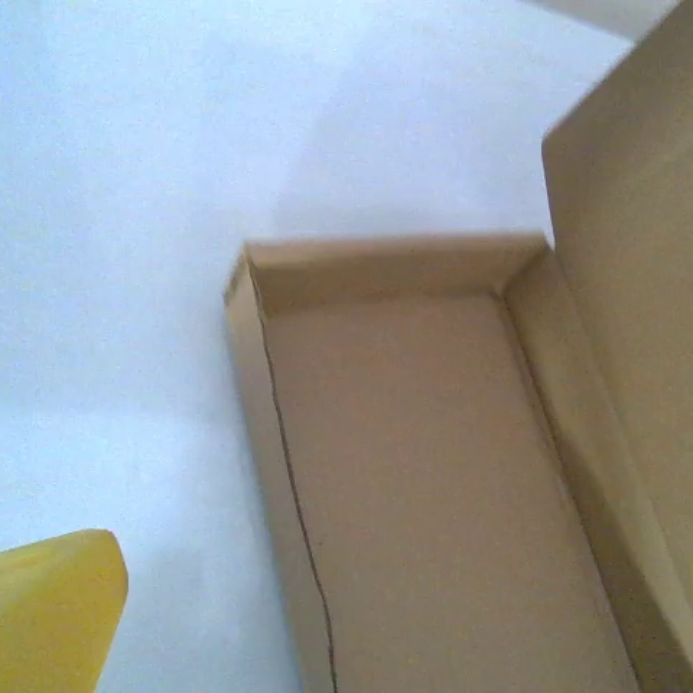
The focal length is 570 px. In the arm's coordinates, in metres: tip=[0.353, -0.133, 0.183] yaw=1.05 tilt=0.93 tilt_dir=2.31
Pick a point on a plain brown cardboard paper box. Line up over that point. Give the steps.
Plain brown cardboard paper box: pixel (661, 364)
Spot straight below the gripper: (255, 582)
Error right in the picture ~ 0.152 m
Error up in the picture ~ 0.085 m
Picture right, in the arm's axes = (cos(yaw), sin(yaw)) = (cos(1.05), sin(1.05)) = (0.498, 0.867)
Picture up, in the arm's axes = (-sin(yaw), cos(yaw)) = (-0.867, 0.498)
Move = error right * picture right + error up * picture up = 0.152 * (0.498, 0.867) + 0.085 * (-0.867, 0.498) = (0.002, 0.174) m
Target = tip + move = (0.353, -0.133) + (0.002, 0.174) = (0.355, 0.041) m
Length of the move = sqrt(0.002**2 + 0.174**2) = 0.174 m
Lined up before moving (within 0.02 m)? 0.174 >= 0.02, so no
